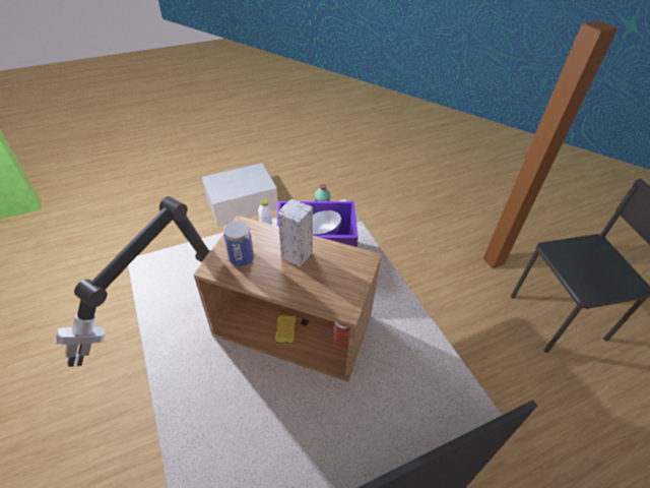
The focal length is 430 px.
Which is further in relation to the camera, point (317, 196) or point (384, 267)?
point (317, 196)

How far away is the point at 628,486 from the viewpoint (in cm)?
195.9

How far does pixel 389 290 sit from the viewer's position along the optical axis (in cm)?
168.7

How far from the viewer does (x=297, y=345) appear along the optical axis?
149.5cm

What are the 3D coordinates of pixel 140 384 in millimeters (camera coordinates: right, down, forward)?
(-953, 727, 2244)

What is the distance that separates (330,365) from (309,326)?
16.7 cm

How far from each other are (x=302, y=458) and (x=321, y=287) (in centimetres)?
49.6

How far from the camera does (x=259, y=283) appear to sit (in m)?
1.274

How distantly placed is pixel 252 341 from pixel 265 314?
0.379 ft

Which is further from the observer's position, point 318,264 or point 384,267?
point 384,267

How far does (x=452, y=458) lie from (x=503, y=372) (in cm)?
129.4

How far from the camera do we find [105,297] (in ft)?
3.815

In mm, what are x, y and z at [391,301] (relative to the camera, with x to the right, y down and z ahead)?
(253, 218, 1650)

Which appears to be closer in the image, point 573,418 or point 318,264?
point 318,264

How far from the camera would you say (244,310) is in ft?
5.215

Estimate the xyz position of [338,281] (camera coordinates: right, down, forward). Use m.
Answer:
(0.041, 0.110, 1.285)

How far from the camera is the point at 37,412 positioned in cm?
213.5

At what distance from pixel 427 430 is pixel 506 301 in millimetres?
1582

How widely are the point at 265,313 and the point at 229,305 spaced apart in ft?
0.443

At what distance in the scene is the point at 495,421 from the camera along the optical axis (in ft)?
3.826

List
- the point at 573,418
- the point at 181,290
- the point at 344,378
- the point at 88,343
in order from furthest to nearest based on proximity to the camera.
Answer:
the point at 573,418 > the point at 181,290 > the point at 344,378 > the point at 88,343

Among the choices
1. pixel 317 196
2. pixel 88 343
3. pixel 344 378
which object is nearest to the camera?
pixel 88 343

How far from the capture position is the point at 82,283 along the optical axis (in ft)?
3.752
